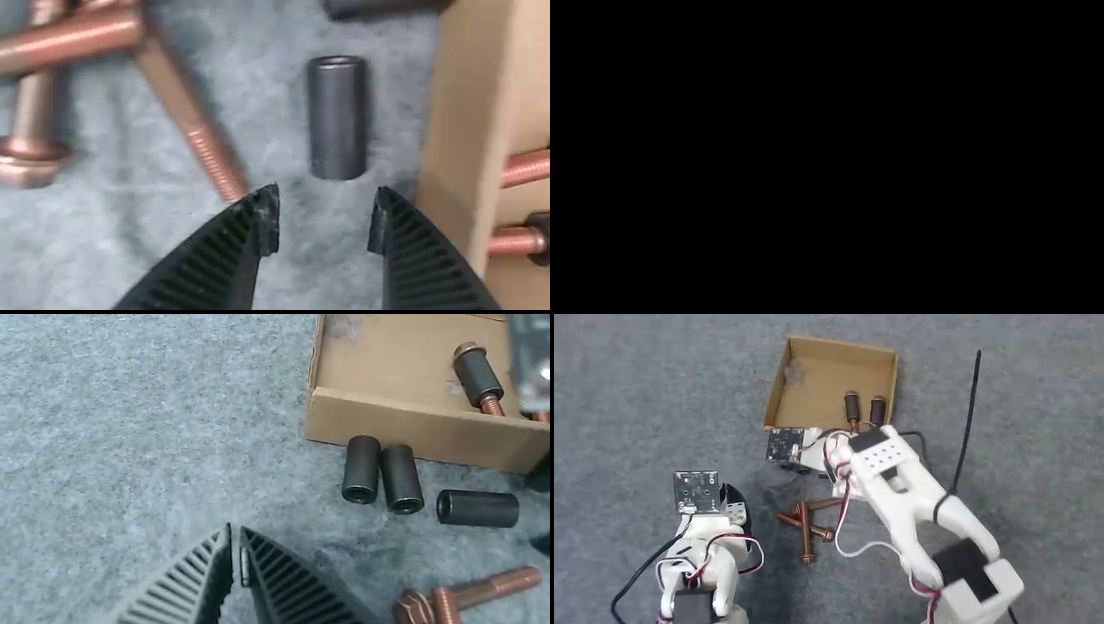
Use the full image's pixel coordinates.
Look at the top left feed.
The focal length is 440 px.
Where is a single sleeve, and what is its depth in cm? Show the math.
Pixel: (337, 129)
Endpoints: (338, 56), (338, 180)
Apparent size = 180 - 56 = 124 px
True size ~ 3.8 cm
Depth = focal length * true size / apparent size = 440 * 3.8 / 124 = 13.5 cm
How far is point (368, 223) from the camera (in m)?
0.157
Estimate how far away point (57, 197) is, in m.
0.131
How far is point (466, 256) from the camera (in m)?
0.119
